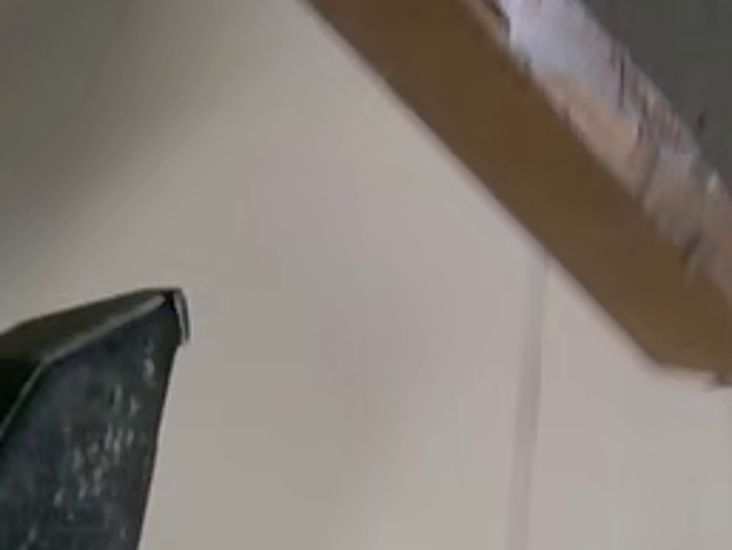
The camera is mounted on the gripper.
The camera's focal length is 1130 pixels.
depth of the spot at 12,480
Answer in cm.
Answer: 6.8 centimeters
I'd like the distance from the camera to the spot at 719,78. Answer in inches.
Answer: 5.2 inches
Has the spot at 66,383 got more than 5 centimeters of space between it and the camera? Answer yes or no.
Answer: Yes
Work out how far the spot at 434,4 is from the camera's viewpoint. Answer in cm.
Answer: 10.3 centimeters
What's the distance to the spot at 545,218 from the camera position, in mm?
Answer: 124 millimeters
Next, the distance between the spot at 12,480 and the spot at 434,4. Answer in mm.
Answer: 58 millimeters
